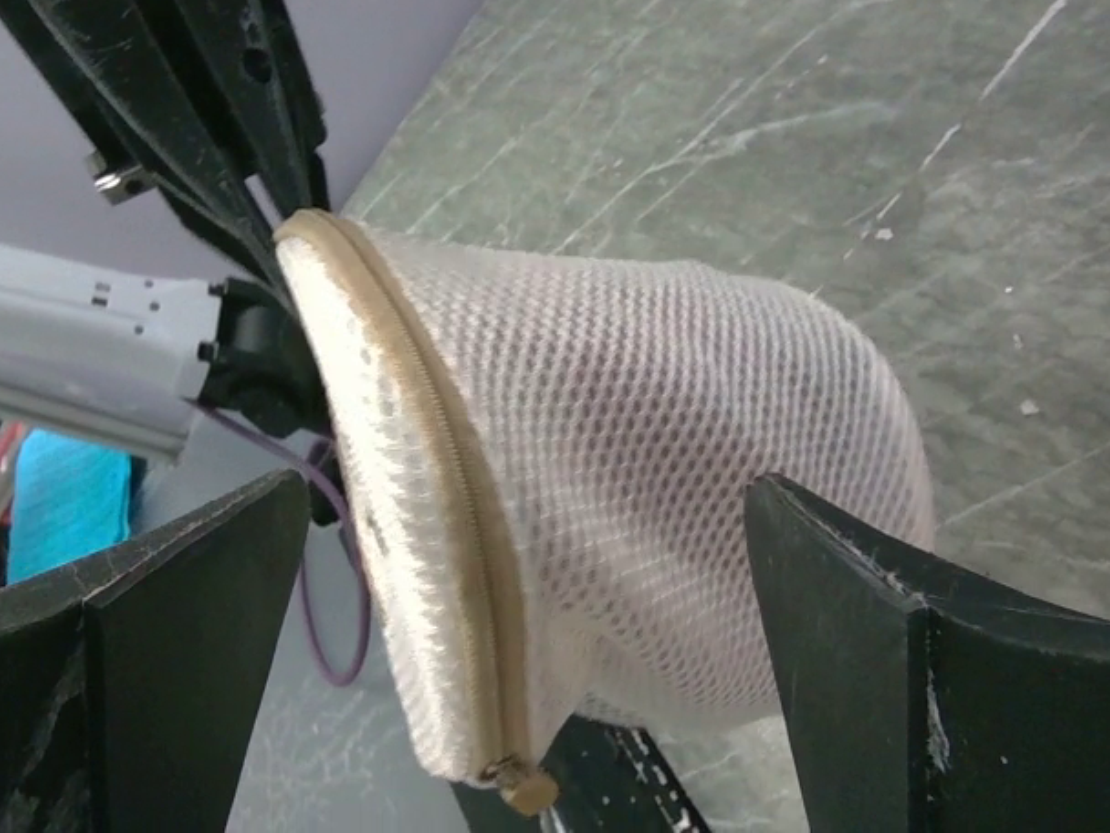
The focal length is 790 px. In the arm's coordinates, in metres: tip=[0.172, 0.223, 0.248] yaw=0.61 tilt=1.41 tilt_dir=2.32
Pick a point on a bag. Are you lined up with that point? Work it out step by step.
Bag: pixel (570, 395)
Going straight down, the gripper lands at: (651, 541)
Error right in the picture ~ -0.003 m
Error up in the picture ~ 0.029 m
Picture right, in the arm's axes = (cos(yaw), sin(yaw)) = (cos(0.61), sin(0.61)) = (0.820, 0.573)
Picture up, in the arm's axes = (-sin(yaw), cos(yaw)) = (-0.573, 0.820)
Move = error right * picture right + error up * picture up = -0.003 * (0.820, 0.573) + 0.029 * (-0.573, 0.820) = (-0.019, 0.022) m
Goal = tip + move = (0.172, 0.223) + (-0.019, 0.022) = (0.153, 0.245) m
Distance to move = sqrt((-0.019)**2 + 0.022**2) = 0.029 m
Lined up (within 0.02 m)? 0.029 >= 0.02, so no
